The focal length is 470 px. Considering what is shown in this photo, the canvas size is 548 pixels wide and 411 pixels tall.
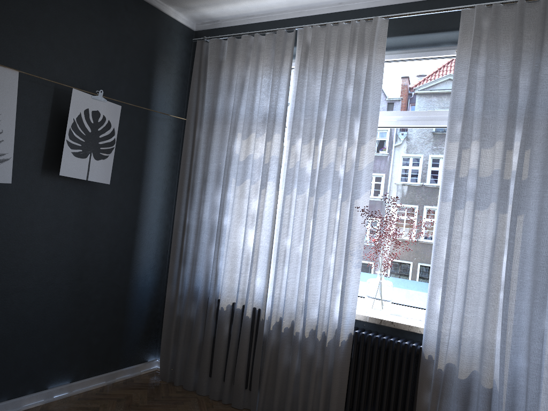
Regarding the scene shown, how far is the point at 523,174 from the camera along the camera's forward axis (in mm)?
2566

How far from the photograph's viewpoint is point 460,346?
8.78 ft

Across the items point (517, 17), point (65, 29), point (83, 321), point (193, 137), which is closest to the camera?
point (517, 17)

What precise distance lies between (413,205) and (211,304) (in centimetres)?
166

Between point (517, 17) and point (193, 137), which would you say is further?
point (193, 137)

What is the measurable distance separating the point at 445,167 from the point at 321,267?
1.02 m

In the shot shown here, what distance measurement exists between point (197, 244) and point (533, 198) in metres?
2.36

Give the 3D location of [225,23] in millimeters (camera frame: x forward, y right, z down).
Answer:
(3947, -407, -1579)

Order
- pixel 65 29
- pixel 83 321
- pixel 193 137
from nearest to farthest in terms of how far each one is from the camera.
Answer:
pixel 65 29 < pixel 83 321 < pixel 193 137

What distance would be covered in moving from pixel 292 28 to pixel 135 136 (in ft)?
4.72

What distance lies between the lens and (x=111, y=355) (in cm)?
368

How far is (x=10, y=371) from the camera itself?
9.81ft

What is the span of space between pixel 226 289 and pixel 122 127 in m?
1.44

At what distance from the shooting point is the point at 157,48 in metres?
3.79

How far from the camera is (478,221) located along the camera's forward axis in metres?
2.67

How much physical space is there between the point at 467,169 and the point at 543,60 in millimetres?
701

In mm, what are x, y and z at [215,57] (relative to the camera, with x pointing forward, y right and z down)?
(3755, -464, -1231)

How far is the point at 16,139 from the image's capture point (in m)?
2.88

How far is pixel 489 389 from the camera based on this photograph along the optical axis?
2571 millimetres

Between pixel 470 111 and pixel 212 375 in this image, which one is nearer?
pixel 470 111

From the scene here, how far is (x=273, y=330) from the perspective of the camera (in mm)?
3298

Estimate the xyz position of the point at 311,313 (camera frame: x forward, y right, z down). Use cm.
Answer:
(317, 25, 67)
